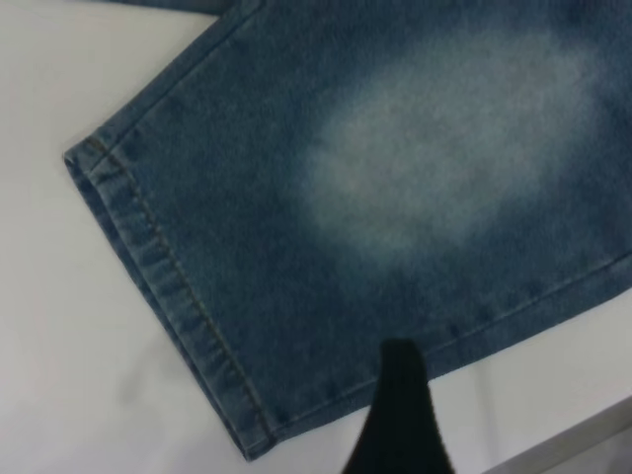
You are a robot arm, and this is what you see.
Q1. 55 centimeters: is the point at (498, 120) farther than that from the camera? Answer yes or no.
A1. no

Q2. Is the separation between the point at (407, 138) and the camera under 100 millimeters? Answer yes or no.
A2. no

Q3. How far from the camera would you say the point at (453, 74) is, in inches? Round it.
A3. approximately 12 inches

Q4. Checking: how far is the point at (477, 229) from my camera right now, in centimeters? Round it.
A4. approximately 31 centimeters

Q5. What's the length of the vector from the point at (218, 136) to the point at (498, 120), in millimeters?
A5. approximately 141 millimeters

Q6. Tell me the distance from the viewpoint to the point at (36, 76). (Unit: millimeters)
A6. approximately 297 millimeters

